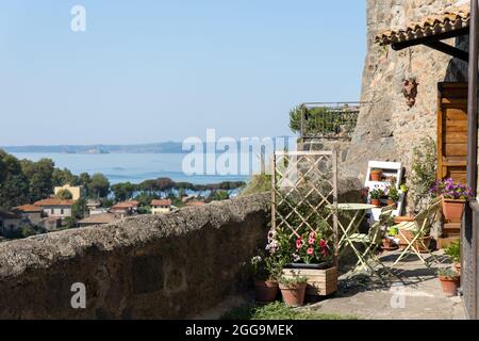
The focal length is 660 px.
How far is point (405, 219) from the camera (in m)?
9.656
